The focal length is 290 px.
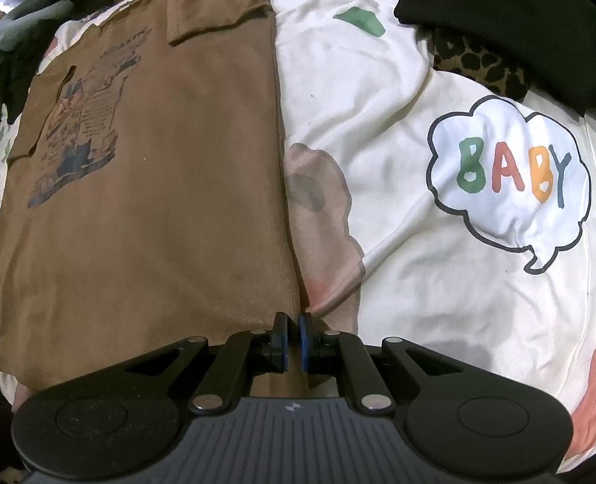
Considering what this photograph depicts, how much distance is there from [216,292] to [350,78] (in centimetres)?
19.8

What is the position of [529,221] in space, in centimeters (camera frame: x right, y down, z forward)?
(17.2, -1.7, 16.1)

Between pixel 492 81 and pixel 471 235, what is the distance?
0.463 feet

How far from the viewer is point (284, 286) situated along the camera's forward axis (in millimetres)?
179

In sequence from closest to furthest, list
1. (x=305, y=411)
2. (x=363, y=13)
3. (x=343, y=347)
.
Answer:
(x=305, y=411) → (x=343, y=347) → (x=363, y=13)

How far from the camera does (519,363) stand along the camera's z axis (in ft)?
0.468

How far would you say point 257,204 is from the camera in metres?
0.195

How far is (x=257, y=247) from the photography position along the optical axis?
18.9 centimetres

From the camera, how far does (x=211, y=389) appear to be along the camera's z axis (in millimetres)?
60

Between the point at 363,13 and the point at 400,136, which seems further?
the point at 363,13

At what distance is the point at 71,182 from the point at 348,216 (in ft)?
1.023

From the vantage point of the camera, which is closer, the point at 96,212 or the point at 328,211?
the point at 328,211

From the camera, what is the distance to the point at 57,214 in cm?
25.1

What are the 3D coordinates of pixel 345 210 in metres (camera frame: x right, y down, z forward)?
(0.032, -0.021, 0.189)

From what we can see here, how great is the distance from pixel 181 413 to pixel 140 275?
0.608 feet

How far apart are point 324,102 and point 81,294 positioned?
283mm

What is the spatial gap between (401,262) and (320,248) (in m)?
0.053

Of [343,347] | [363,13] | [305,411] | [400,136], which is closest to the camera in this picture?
[305,411]

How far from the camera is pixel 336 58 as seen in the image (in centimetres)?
21.6

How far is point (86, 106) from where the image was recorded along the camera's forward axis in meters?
0.280

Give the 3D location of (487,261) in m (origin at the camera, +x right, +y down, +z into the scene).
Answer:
(0.132, 0.012, 0.167)

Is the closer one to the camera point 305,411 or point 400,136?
point 305,411

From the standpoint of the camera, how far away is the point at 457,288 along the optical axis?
0.167m
